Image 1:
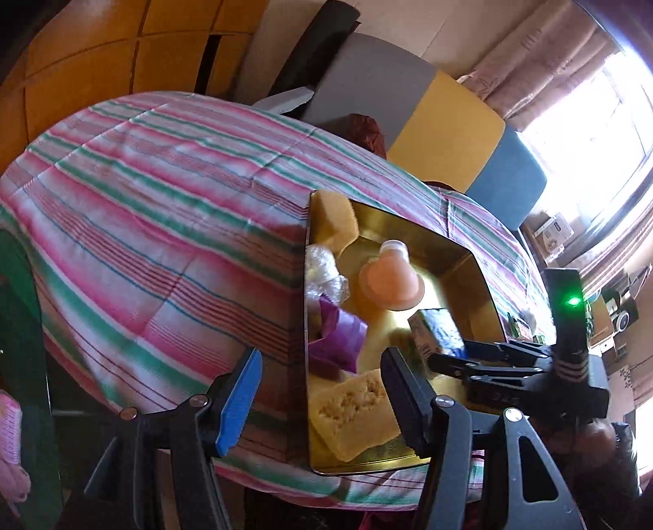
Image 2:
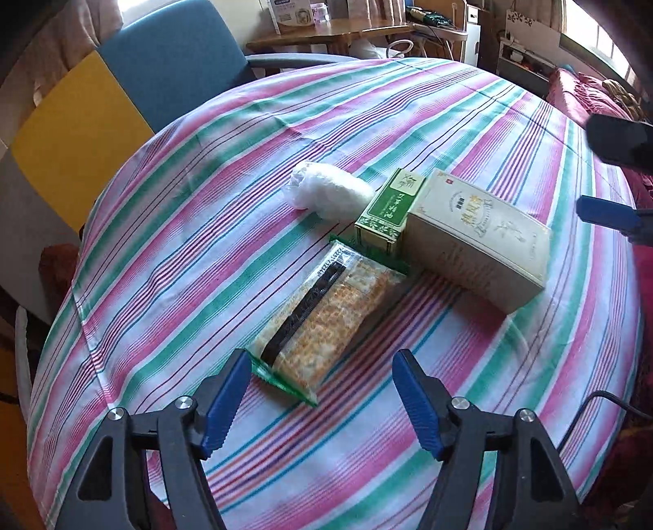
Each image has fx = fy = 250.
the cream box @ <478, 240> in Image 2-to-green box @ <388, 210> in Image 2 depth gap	4.2 cm
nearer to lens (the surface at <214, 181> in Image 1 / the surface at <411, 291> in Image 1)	the surface at <411, 291> in Image 1
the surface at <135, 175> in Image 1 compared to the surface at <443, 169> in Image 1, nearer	the surface at <135, 175> in Image 1
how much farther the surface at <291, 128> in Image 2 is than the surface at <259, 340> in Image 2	12.4 cm
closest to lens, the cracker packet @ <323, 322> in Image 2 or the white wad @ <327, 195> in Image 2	the cracker packet
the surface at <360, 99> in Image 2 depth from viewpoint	30.0 cm
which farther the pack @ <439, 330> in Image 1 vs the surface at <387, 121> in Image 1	the surface at <387, 121> in Image 1
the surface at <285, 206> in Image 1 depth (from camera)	32.1 cm
